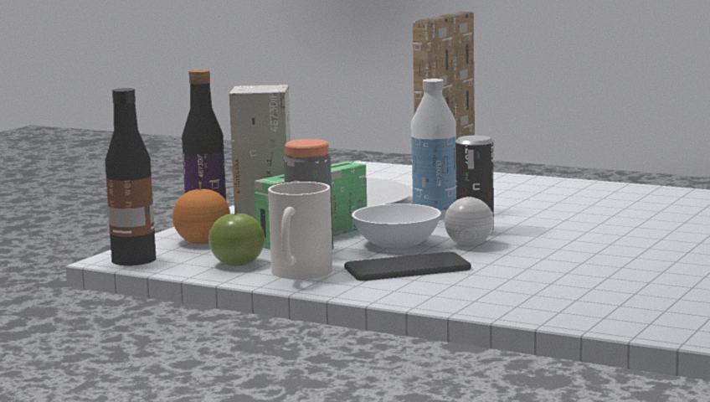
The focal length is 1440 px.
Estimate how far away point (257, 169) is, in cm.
203.8
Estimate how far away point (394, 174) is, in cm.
245.8
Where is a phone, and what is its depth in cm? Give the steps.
Location: (407, 265)
Opposite edges: (349, 271), (466, 260)
Span in pixels = √((466 - 349)² + (271 - 260)²) = 118 px
True span ≈ 15.6 cm
Distance = focal length × true span / span in pixels = 1440 × 15.6 / 118 = 190.4 cm
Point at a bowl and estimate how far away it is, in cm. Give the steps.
Location: (396, 232)
Opposite edges: (356, 226), (435, 226)
Span in pixels = 435 - 356 = 79 px
True span ≈ 10.7 cm
Distance = focal length × true span / span in pixels = 1440 × 10.7 / 79 = 195.0 cm
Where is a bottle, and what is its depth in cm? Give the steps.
Location: (203, 139)
Opposite edges: (199, 69), (205, 188)
Span in pixels = √((205 - 199)² + (188 - 69)²) = 119 px
True span ≈ 17.0 cm
Distance = focal length × true span / span in pixels = 1440 × 17.0 / 119 = 205.7 cm
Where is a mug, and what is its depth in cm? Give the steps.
Location: (300, 229)
Opposite edges: (270, 231), (331, 229)
Span in pixels = √((331 - 270)² + (231 - 229)²) = 61 px
True span ≈ 7.7 cm
Distance = focal length × true span / span in pixels = 1440 × 7.7 / 61 = 181.8 cm
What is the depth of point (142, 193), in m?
1.898
